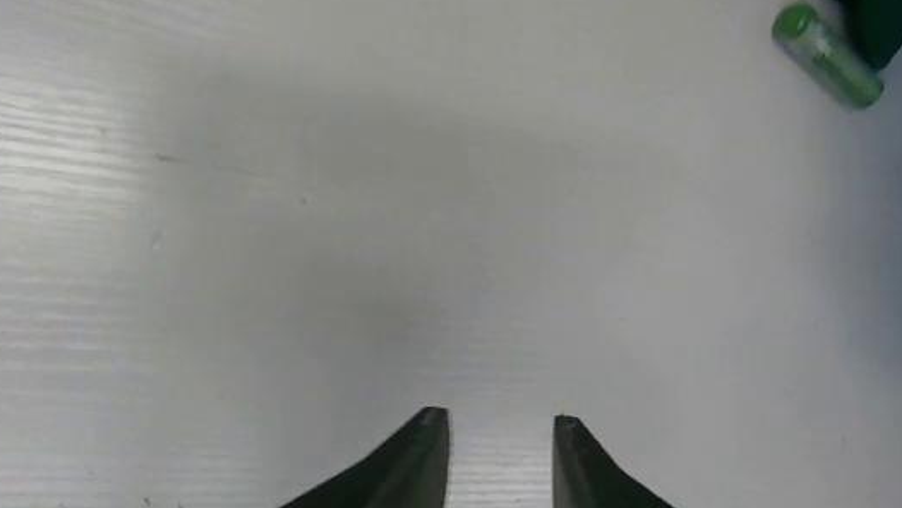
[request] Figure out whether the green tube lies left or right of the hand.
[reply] right
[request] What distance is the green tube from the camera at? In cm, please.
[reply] 31.7cm
